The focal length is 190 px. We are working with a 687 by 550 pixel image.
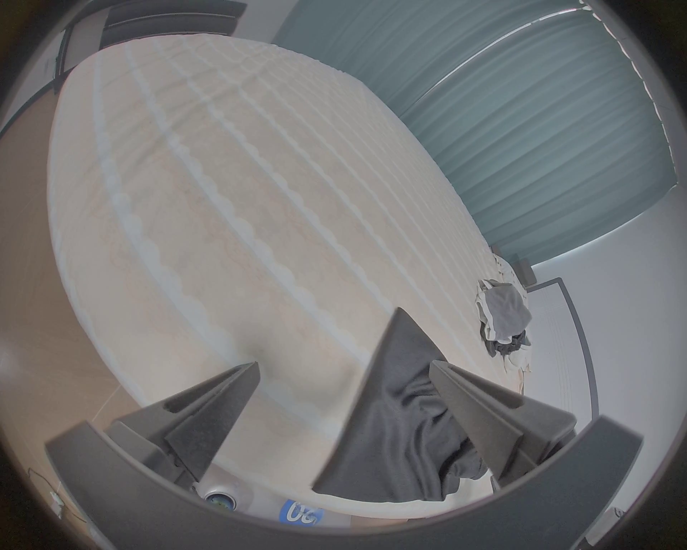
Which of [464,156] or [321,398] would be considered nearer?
[321,398]

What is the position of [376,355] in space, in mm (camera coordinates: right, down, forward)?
(36, 89, 193)

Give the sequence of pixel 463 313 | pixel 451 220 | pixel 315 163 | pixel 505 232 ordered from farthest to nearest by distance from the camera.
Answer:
1. pixel 505 232
2. pixel 451 220
3. pixel 463 313
4. pixel 315 163

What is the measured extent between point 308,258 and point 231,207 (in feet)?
0.291

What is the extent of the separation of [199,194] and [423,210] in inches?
18.17

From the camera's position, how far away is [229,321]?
121 mm

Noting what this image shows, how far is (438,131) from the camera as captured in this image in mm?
1092

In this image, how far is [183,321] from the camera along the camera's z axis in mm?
101

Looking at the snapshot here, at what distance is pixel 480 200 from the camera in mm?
1233

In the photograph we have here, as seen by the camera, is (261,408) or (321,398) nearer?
(261,408)

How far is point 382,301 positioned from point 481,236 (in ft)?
4.005

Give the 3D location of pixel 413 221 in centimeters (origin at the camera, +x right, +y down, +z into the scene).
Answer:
(14.8, -11.3, 37.0)

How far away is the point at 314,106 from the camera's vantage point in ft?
1.038

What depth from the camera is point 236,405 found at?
6.7 centimetres

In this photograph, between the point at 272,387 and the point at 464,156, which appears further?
the point at 464,156

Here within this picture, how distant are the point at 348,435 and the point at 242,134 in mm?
351

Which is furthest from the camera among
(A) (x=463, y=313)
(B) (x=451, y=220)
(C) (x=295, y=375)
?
(B) (x=451, y=220)

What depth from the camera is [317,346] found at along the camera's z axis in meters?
0.157

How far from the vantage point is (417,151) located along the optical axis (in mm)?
741

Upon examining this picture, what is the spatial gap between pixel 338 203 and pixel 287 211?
3.22 inches

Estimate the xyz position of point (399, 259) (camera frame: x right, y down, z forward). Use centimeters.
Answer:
(8.9, -2.6, 28.6)

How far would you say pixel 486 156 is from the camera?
1.012m

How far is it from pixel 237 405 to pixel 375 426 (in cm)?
14.2
